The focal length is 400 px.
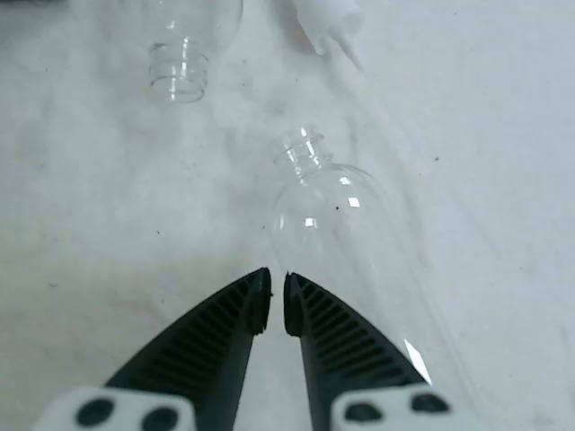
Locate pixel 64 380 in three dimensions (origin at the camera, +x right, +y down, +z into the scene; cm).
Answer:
(-7.8, 5.5, 13.7)

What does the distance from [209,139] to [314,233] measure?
0.058 metres

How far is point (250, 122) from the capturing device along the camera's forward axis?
0.170 metres

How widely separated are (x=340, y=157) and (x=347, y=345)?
9.9 centimetres

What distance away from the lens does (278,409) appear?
14.9cm

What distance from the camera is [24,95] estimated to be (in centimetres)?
14.4

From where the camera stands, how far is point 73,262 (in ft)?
0.473

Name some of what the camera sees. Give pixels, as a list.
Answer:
- uncapped clear bottle [332,206]

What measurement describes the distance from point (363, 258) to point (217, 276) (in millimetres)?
62

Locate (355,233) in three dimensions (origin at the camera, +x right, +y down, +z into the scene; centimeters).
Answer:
(2.6, 0.8, 17.5)

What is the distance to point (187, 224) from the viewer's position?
0.156m

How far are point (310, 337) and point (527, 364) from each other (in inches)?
5.19

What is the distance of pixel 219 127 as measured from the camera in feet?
0.545

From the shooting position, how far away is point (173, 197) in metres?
0.157

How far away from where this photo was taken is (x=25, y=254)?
14.1 centimetres
